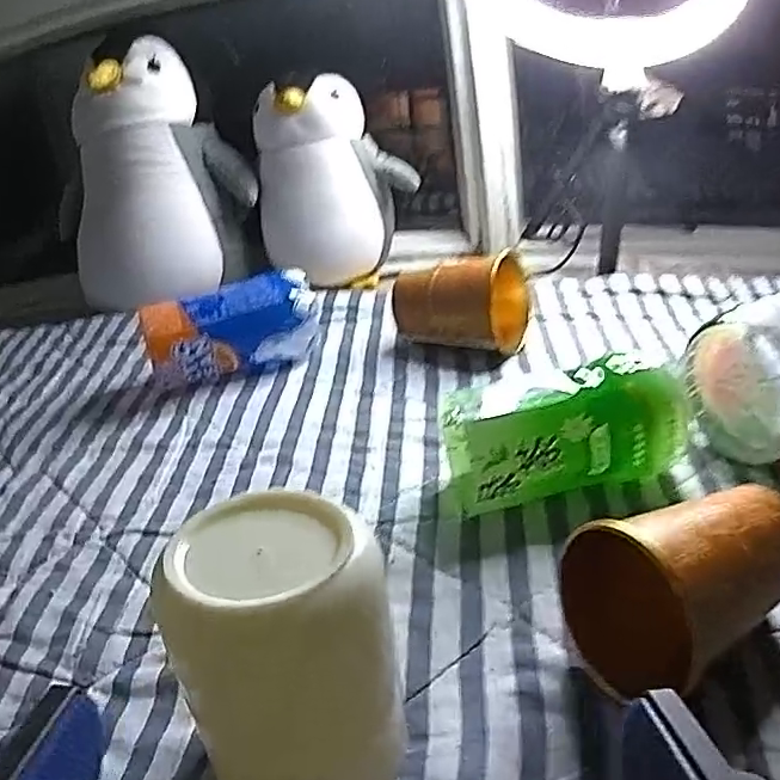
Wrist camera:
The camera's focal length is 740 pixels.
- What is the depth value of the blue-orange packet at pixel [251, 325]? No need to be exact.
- Maybe 52 cm.
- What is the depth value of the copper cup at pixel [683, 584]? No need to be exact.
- Maybe 23 cm.
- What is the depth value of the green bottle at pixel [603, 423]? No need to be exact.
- Maybe 35 cm.
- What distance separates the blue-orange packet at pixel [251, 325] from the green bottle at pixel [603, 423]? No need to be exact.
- Just about 27 cm.
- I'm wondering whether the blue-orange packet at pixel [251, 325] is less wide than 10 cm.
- Yes.
